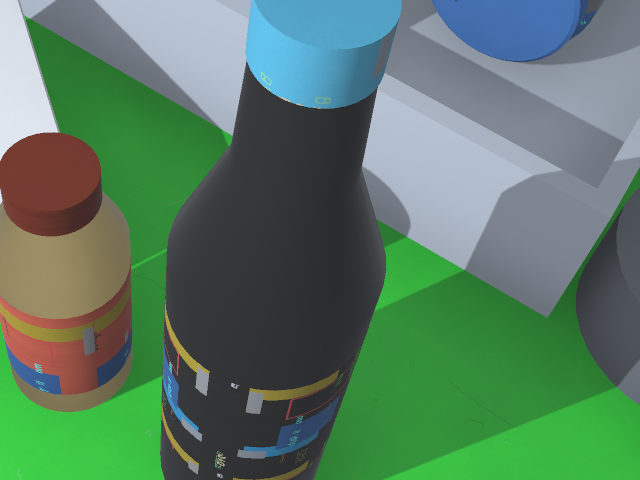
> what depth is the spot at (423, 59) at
52.3 centimetres
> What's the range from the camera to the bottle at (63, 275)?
32.1 centimetres
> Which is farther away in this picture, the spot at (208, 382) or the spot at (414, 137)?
The spot at (414, 137)
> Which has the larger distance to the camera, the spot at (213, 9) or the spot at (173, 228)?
The spot at (213, 9)
